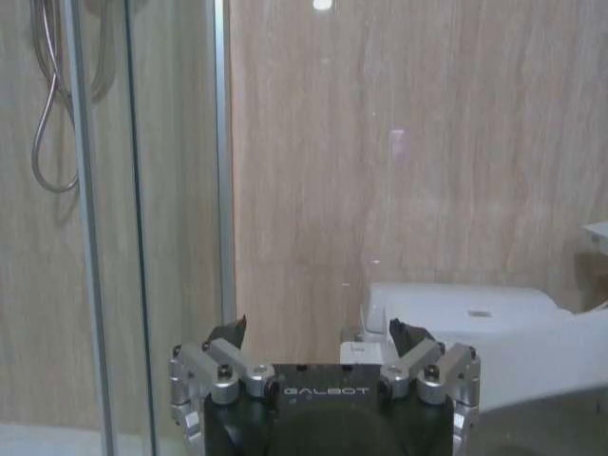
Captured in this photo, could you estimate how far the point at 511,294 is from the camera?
705 mm

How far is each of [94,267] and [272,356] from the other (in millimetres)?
524

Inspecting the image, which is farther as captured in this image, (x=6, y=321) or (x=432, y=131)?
(x=6, y=321)

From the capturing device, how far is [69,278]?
3.062 feet

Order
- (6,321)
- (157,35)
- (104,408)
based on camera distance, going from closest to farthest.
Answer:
(104,408) → (157,35) → (6,321)

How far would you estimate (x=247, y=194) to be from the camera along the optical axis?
0.877 m

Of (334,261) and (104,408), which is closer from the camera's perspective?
(104,408)

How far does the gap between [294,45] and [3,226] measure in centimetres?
96.5

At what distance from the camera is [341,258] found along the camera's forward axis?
0.878m

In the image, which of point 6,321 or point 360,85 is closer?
point 360,85

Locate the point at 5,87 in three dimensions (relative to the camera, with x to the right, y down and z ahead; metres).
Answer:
(-0.879, -0.313, 0.892)

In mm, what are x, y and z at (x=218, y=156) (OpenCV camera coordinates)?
(-244, -153, 831)

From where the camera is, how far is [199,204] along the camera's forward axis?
0.828 metres

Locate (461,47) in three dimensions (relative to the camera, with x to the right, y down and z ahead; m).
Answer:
(0.389, -0.351, 0.780)

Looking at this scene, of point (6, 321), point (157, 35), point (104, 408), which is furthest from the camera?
point (6, 321)

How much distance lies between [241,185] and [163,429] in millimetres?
487

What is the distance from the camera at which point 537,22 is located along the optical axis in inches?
30.05

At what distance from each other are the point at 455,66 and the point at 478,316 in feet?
1.574

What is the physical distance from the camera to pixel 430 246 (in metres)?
0.856

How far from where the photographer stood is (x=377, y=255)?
0.869 m

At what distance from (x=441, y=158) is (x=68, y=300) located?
1.138 meters

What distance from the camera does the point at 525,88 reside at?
78.2 cm

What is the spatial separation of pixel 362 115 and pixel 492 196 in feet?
1.266
